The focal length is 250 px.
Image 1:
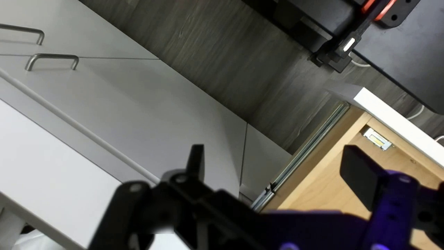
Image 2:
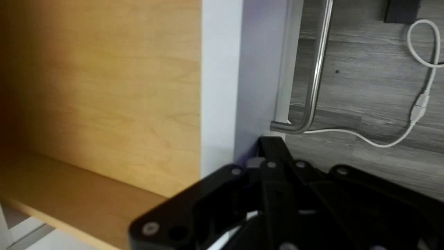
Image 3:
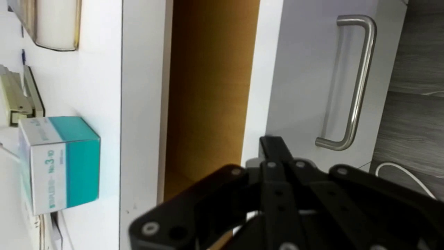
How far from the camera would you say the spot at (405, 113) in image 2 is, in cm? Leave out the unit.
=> 78.6
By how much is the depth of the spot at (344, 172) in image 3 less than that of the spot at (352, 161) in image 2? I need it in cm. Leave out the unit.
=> 77.8
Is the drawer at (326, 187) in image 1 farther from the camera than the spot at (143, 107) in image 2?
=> yes
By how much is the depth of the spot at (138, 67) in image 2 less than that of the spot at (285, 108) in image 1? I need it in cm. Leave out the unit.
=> 83.5
